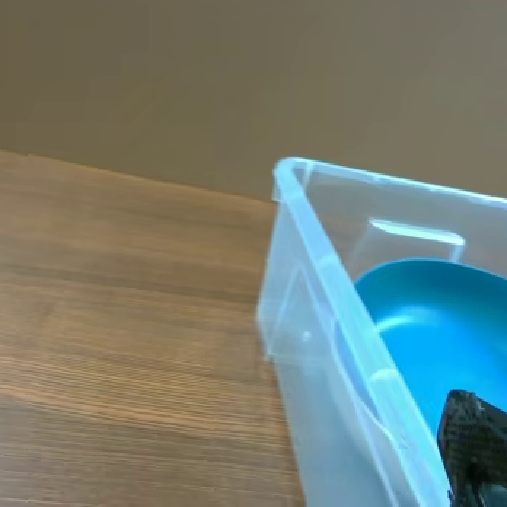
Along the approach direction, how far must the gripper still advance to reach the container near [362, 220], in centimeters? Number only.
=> 29.4
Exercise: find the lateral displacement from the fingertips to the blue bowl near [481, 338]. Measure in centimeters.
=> 20.7 to the right
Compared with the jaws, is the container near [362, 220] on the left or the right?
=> right
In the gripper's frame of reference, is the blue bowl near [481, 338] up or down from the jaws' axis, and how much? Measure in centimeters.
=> 15.4 down
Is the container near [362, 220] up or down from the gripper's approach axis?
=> down
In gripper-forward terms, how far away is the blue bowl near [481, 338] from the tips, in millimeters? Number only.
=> 227
